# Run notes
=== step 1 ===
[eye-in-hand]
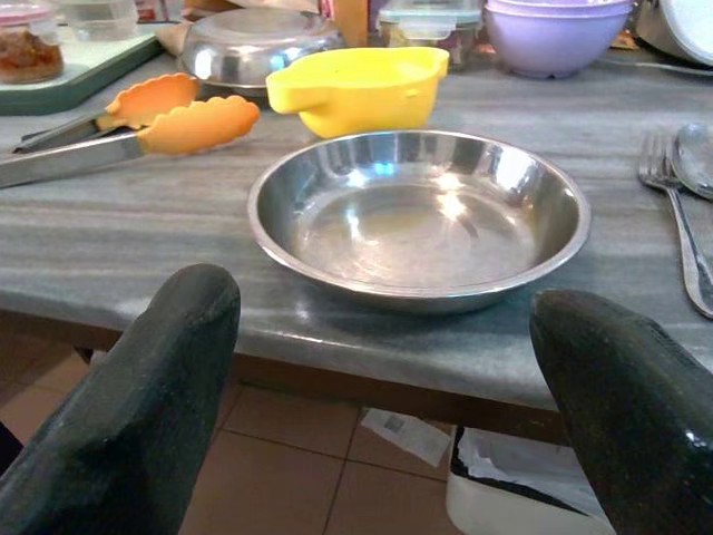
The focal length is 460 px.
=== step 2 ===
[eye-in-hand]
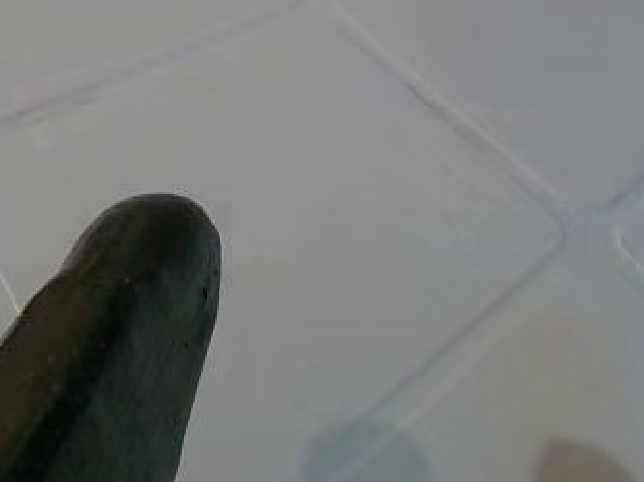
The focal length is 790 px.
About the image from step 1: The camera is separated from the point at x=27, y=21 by 41 centimetres.
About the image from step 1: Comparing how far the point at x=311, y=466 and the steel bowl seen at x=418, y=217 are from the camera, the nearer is the steel bowl seen at x=418, y=217.
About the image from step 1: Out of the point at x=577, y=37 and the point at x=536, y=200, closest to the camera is the point at x=536, y=200.
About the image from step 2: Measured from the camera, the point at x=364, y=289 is 15 centimetres away.
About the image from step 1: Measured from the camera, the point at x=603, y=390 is 7 centimetres away.
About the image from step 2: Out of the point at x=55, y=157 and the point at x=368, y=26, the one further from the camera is the point at x=368, y=26.
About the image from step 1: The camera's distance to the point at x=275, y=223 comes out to 22 centimetres.
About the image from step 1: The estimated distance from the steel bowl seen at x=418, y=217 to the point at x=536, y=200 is 6 centimetres.
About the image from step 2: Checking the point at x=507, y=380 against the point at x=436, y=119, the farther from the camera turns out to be the point at x=436, y=119.
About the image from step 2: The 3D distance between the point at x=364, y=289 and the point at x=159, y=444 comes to 7 centimetres.
